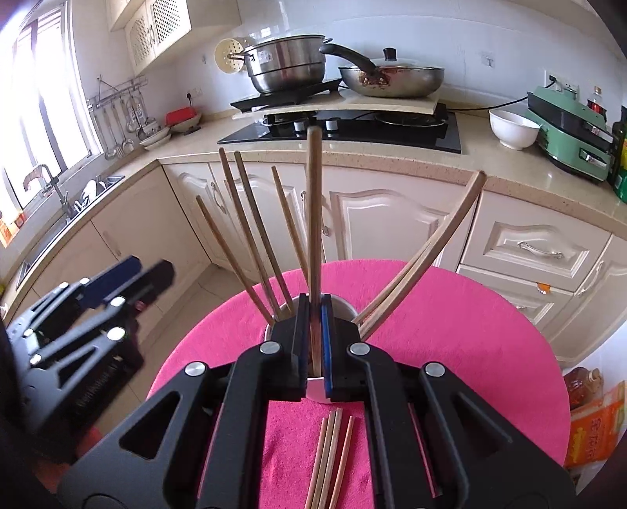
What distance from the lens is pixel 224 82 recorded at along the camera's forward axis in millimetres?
1136

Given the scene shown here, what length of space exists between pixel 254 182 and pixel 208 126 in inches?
30.93

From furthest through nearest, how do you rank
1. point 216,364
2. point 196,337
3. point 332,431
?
point 196,337 → point 216,364 → point 332,431

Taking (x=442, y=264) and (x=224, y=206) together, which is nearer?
(x=442, y=264)

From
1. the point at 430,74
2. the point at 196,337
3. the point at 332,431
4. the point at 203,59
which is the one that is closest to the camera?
the point at 332,431

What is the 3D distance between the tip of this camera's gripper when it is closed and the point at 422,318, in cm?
21.2

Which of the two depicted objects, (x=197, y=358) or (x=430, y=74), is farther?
(x=430, y=74)

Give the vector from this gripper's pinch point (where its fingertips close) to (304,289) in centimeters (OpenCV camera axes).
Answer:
(-1.7, 3.4, 21.8)

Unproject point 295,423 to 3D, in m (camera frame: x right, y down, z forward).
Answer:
(-0.021, 0.197, 0.206)

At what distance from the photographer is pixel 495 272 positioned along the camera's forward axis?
487 millimetres

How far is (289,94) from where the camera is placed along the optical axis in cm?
62.5

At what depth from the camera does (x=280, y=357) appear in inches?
2.95

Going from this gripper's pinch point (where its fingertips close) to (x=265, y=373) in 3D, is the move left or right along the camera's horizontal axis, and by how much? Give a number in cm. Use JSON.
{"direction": "left", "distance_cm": 1.7}

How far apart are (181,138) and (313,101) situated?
880 mm

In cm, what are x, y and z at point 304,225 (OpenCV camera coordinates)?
(-3.2, -4.8, 73.7)

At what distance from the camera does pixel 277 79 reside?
645 millimetres

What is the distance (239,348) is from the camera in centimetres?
28.7

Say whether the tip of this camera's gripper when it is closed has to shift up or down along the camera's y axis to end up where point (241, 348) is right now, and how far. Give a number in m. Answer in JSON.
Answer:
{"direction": "down", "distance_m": 0.105}

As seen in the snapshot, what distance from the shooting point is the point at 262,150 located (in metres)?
0.60

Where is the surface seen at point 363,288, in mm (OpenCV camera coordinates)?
(68, 67, 332)

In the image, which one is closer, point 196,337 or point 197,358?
point 197,358

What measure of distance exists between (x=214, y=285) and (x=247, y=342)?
1164mm

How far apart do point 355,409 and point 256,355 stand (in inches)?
8.11

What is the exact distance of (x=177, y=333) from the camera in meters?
1.10

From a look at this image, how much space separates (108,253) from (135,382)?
72.7 cm

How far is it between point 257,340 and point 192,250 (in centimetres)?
112.3

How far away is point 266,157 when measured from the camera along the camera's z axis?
61.2cm
